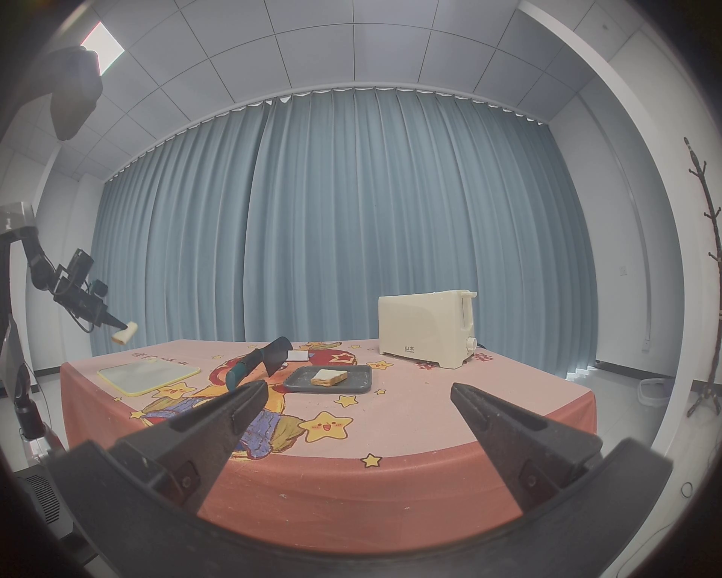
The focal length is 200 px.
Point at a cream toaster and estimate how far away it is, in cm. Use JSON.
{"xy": [425, 326], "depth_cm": 41.0}
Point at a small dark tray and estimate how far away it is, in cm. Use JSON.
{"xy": [297, 382], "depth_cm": 33.3}
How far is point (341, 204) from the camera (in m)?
1.276
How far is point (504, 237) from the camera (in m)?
1.260
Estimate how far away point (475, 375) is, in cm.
31.7
